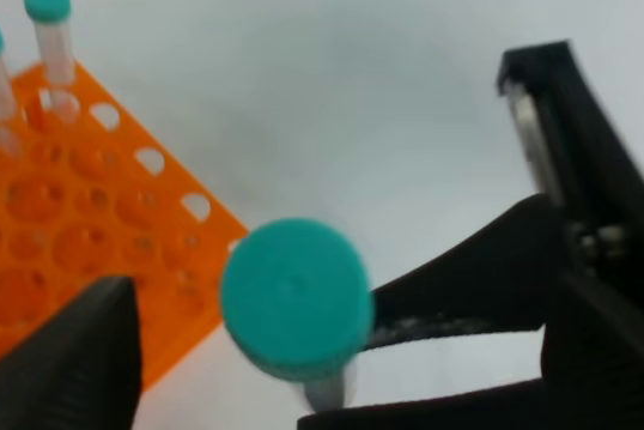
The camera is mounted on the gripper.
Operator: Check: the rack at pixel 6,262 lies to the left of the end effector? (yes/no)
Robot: Yes
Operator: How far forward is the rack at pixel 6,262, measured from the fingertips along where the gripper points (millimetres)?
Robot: Depth-wise, along the approach, the rack at pixel 6,262 lies in front of the fingers by 181 millimetres.
